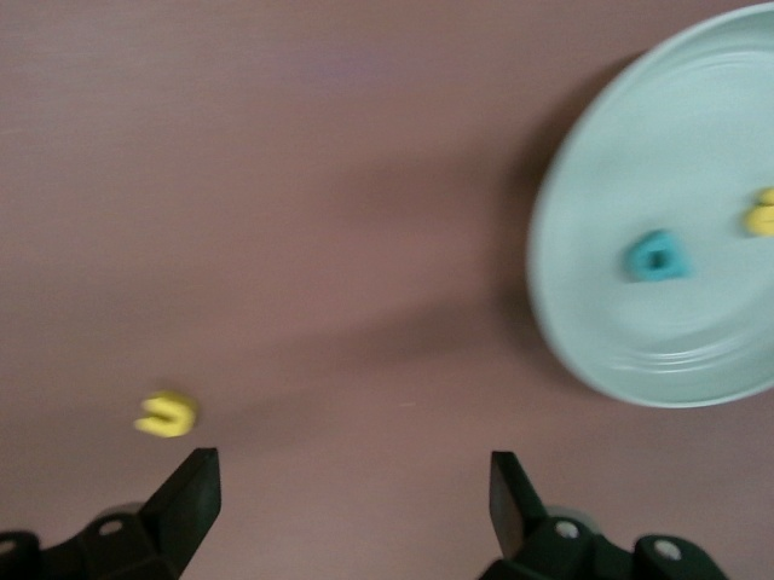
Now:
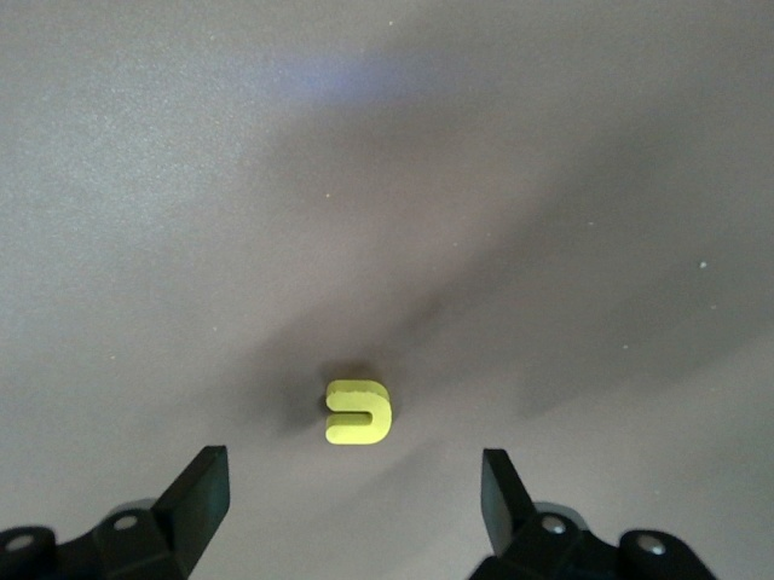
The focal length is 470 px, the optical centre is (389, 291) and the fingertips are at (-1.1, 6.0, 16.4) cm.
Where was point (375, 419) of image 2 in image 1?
[178, 423]
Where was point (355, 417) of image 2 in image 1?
[163, 418]
